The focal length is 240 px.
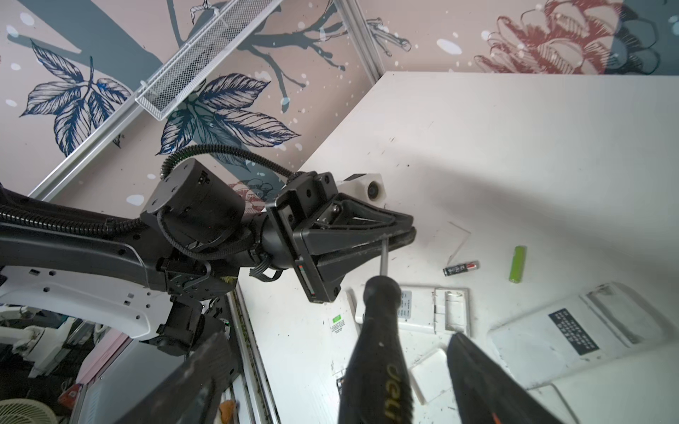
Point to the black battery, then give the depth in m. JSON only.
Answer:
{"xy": [460, 269], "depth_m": 0.327}

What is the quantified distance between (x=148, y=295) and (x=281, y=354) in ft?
0.775

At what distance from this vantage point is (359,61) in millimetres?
763

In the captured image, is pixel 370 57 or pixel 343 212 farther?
pixel 370 57

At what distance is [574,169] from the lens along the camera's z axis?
323 mm

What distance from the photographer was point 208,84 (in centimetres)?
59.2

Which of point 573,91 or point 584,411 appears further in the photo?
point 573,91

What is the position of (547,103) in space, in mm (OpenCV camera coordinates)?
(347, -163, 395)

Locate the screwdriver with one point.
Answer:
(382, 330)

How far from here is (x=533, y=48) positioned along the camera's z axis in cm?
43.2

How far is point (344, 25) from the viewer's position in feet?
2.292

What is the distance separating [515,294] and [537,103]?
0.315 meters

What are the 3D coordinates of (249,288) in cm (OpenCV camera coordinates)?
(-20.9, 17.5, 55.5)

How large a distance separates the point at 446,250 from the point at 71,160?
747 millimetres

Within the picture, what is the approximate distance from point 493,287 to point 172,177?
37.2 cm

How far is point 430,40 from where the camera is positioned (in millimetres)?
574

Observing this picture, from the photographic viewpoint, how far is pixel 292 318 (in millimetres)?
444

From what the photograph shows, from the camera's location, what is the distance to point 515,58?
46.4 centimetres

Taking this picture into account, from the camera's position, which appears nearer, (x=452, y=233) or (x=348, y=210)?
(x=348, y=210)
